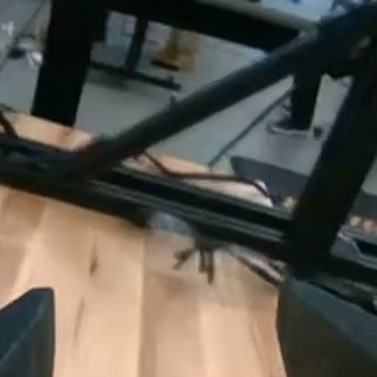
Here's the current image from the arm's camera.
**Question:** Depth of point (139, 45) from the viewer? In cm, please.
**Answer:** 361.5 cm

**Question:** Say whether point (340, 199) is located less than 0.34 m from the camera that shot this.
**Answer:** nope

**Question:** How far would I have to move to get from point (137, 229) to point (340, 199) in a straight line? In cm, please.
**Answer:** 18.0 cm

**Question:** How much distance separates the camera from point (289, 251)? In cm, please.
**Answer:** 55.6 cm

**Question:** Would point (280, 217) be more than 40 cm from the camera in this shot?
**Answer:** yep

